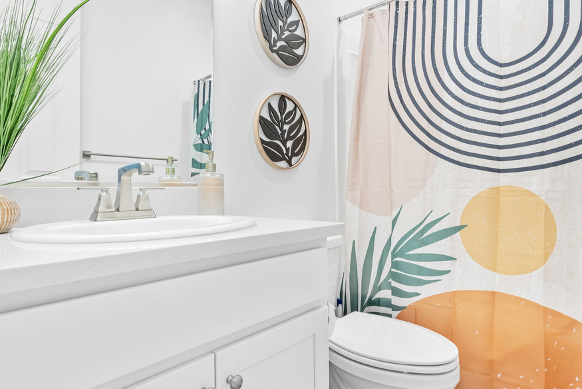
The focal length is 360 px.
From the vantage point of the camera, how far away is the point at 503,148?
131 cm

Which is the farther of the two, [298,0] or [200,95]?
[298,0]

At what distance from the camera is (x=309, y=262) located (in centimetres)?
86

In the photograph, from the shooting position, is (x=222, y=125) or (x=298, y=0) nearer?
(x=222, y=125)

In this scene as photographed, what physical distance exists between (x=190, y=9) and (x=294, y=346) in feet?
3.37

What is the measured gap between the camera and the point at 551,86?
123cm

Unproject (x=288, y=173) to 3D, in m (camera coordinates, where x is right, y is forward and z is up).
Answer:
(-0.01, 1.50, 0.09)

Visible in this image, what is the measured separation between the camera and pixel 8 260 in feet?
1.53

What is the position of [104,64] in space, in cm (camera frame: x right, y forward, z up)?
(-48, 94, 34)

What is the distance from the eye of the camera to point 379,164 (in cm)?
157

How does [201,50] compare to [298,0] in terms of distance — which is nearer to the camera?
[201,50]

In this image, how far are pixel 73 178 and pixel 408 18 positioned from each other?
1394 millimetres

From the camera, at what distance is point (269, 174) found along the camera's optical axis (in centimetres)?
141

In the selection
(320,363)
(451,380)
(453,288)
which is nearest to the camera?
(320,363)

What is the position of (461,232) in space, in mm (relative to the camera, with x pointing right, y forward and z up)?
(659, 1399, -146)

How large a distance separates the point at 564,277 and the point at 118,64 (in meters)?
1.52

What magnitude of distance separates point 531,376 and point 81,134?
159 cm

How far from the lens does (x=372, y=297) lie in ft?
5.25

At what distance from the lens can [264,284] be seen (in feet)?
2.41

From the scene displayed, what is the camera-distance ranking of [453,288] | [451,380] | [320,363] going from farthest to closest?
[453,288]
[451,380]
[320,363]

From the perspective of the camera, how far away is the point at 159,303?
1.86ft

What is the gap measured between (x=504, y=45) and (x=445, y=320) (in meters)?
1.05

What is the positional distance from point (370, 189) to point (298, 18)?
2.59 feet
